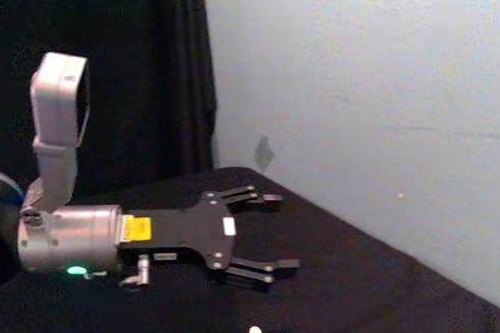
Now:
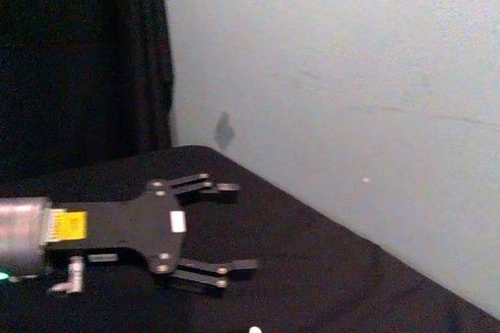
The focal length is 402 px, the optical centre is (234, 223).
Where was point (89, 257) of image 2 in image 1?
[154, 255]
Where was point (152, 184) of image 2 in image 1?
[206, 194]
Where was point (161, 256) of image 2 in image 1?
[215, 255]
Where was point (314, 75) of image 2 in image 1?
[349, 100]
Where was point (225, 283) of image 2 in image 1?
[271, 279]
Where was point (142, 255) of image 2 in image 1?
[200, 254]
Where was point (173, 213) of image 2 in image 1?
[225, 219]
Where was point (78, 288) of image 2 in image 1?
[146, 281]
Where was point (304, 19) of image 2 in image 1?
[339, 50]
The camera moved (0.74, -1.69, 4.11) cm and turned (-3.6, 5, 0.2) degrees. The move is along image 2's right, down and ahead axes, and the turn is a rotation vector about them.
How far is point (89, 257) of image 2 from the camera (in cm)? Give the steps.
Match in image 1: (154, 255)
Lens distortion: small
With the camera's turn undone = (154, 255) rotated by (3.6, -5, -0.2) degrees = (117, 230)
Parallax in x = 117 − 89 = 28 px
Pixels from centre = 117 − 234 = -117 px
Depth = (focal length × move right − pixels from centre × move ahead) / parallax = (402 × 0.74 − (-117) × 4.11) / 28 = (297.48 − (-480.87)) / 28 = 778.35 / 28 = 27.8 cm
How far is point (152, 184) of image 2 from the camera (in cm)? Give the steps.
Match in image 1: (206, 194)
Lens distortion: small
With the camera's turn undone = (206, 194) rotated by (3.6, -5, -0.2) degrees = (170, 168)
Parallax in x = 170 − 152 = 18 px
Pixels from centre = 170 − 234 = -64 px
Depth = (focal length × move right − pixels from centre × move ahead) / parallax = (402 × 0.74 − (-64) × 4.11) / 18 = (297.48 − (-263.04)) / 18 = 560.52 / 18 = 31.1 cm
